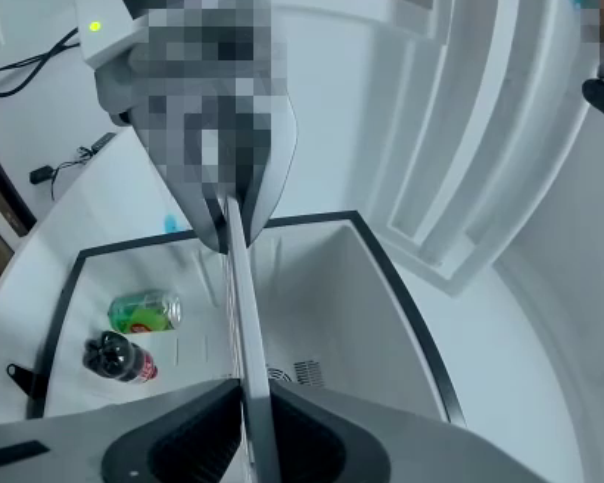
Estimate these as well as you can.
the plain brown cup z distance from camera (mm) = no plain brown cup in this image
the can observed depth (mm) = 263
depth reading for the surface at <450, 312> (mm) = 920
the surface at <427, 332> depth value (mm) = 229
